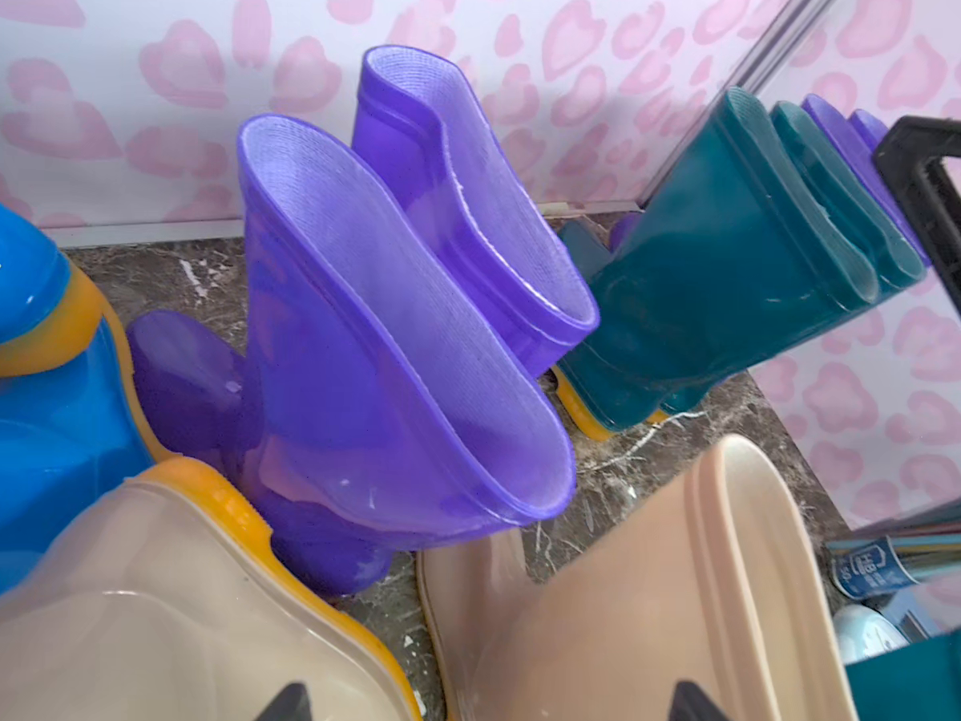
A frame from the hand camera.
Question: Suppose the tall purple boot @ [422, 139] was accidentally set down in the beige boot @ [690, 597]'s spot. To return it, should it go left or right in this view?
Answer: Left

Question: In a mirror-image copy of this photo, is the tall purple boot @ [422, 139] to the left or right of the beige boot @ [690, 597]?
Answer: Right

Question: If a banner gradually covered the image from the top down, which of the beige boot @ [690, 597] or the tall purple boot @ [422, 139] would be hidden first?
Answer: The tall purple boot

